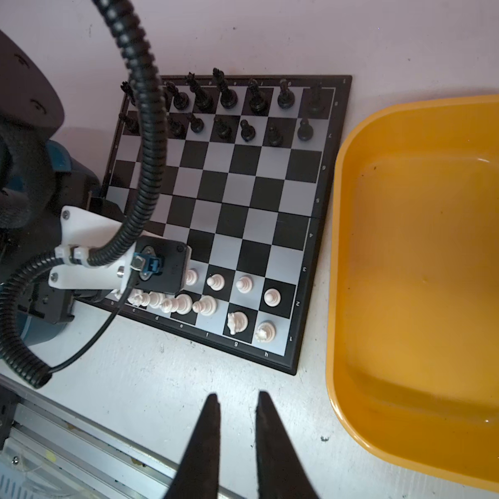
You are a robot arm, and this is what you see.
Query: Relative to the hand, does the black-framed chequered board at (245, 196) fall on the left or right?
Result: Right.
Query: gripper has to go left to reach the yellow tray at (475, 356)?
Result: No.
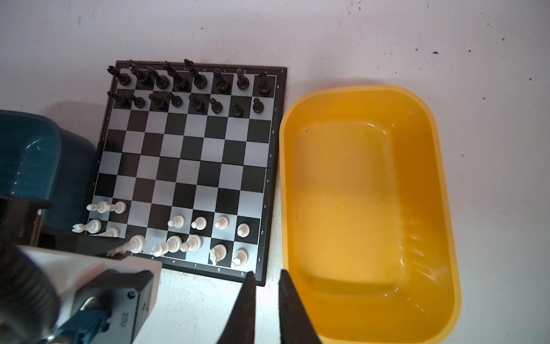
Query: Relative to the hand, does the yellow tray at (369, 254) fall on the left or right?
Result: Right.
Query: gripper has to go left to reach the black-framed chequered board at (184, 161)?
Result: Yes.
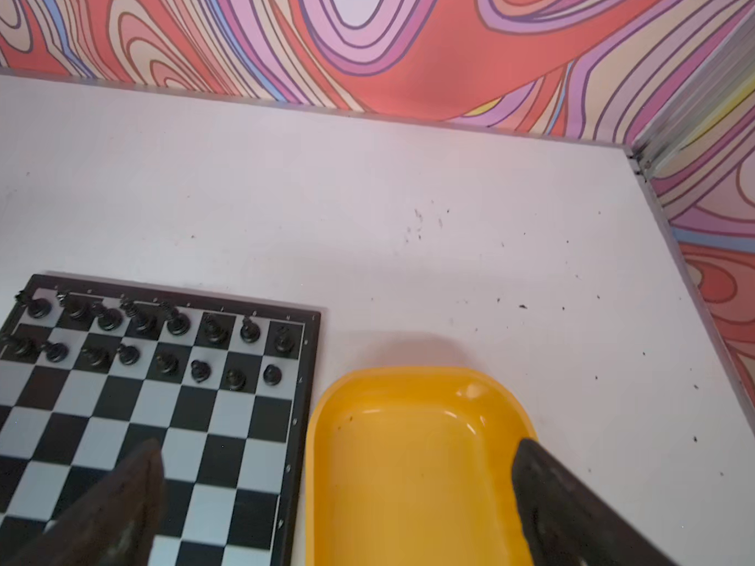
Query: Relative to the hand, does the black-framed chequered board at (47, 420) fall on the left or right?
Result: Left.
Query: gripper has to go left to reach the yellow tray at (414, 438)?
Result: No.
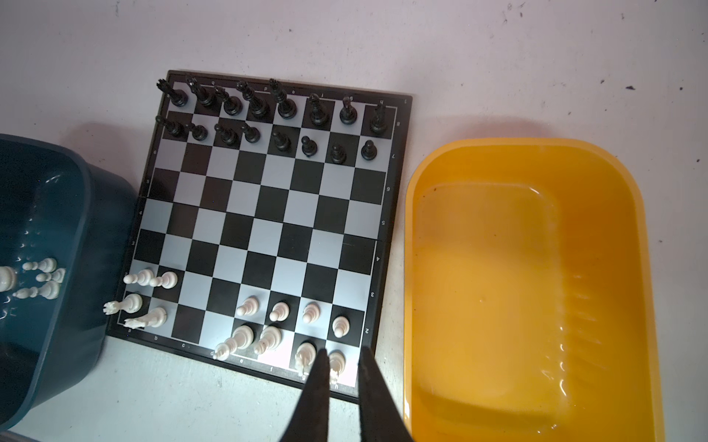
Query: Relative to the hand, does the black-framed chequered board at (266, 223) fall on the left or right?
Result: Left.
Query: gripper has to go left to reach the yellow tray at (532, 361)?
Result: No.
